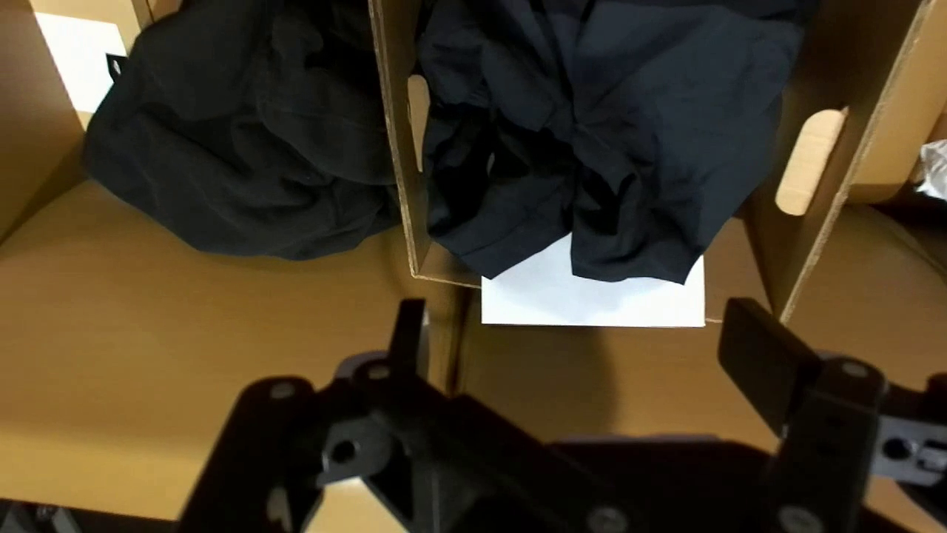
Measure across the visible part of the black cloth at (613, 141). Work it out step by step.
True size ≈ 32.7 cm
Opposite edges: (425, 141), (773, 141)
Size in the image = 773 - 425 = 348 px
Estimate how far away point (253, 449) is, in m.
0.090
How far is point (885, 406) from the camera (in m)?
0.109
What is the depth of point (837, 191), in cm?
44.8
